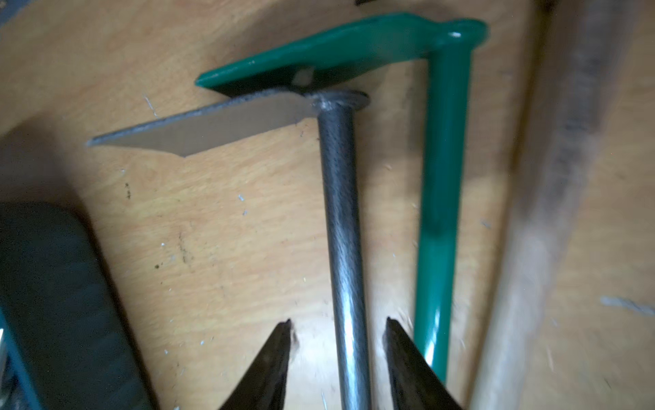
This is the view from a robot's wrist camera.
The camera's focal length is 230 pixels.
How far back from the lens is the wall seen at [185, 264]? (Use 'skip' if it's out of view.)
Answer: skip
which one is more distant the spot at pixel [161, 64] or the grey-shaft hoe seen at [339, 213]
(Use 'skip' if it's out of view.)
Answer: I'd go with the spot at pixel [161, 64].
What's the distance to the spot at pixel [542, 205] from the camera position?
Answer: Around 4.4 in.
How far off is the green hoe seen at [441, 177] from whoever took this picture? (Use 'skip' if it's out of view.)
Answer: 4.8 in from the camera.
